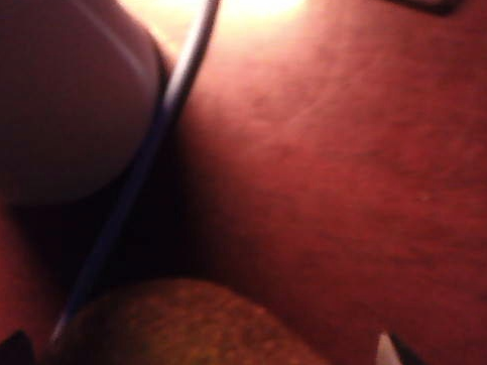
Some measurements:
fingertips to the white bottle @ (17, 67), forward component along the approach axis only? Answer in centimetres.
1.1 cm

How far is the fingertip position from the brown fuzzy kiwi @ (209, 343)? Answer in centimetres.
1.2 cm

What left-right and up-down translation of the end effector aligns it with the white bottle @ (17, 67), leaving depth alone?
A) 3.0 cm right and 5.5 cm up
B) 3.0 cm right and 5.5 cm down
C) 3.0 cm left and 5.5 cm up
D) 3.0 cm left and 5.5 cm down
C

